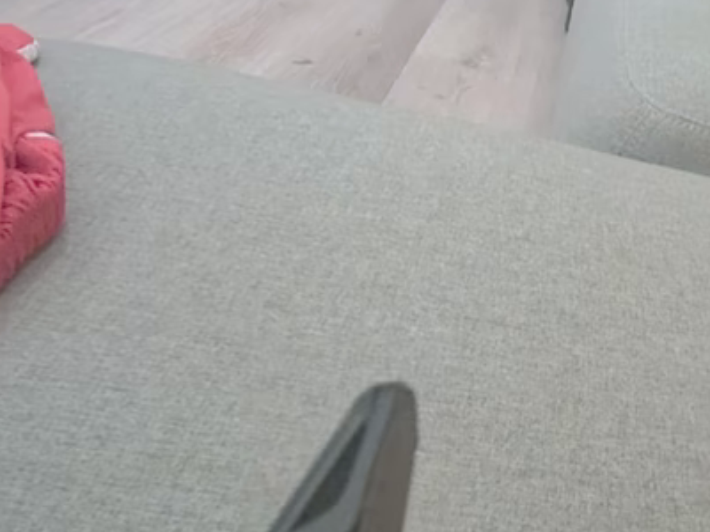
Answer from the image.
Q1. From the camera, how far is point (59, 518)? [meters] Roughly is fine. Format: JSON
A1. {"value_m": 0.23}

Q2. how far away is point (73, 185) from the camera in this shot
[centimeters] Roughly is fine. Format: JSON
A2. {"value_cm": 37}

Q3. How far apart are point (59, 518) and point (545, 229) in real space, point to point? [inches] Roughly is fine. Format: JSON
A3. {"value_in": 9}

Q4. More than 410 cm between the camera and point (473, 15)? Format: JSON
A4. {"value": false}

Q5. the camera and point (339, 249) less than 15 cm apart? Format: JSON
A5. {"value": false}

